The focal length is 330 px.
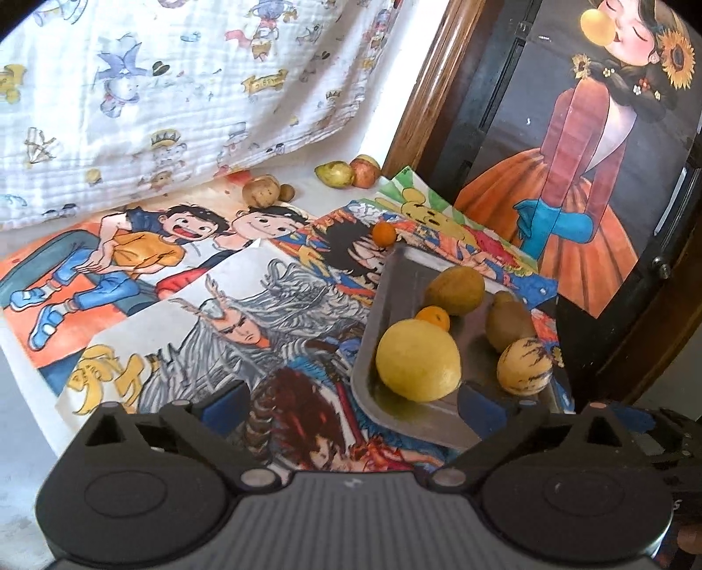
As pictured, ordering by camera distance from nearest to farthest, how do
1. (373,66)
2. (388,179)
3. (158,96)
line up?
(158,96) < (373,66) < (388,179)

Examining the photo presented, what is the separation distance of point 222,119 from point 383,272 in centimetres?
24.3

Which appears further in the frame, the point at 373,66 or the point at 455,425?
the point at 373,66

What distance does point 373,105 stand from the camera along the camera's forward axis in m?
0.62

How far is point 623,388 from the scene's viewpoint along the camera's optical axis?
0.68 metres

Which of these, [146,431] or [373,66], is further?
[373,66]

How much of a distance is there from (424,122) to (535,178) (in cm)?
37.1

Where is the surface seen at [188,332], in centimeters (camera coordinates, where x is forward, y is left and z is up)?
(19.7, 11.0, -1.8)

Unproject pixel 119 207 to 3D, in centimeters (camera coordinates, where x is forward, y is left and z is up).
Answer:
(26.5, 24.6, 10.2)

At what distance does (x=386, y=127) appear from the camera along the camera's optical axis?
656mm

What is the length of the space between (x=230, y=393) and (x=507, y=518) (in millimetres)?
100

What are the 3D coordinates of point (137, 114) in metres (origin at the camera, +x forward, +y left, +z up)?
(0.196, 0.184, 0.162)

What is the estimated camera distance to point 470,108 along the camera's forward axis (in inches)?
28.86

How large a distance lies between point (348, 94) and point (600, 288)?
34.44 inches

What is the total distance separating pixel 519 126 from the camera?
0.70m

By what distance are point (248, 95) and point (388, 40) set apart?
421 mm

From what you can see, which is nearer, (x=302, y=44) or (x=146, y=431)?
(x=146, y=431)

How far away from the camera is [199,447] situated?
0.07m

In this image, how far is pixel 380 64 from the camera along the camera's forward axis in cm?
54.3

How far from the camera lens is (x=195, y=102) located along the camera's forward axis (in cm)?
24.2

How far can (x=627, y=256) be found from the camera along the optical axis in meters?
0.70

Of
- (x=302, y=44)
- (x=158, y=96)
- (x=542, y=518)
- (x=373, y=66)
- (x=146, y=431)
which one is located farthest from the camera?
(x=373, y=66)

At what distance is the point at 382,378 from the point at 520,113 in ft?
2.77
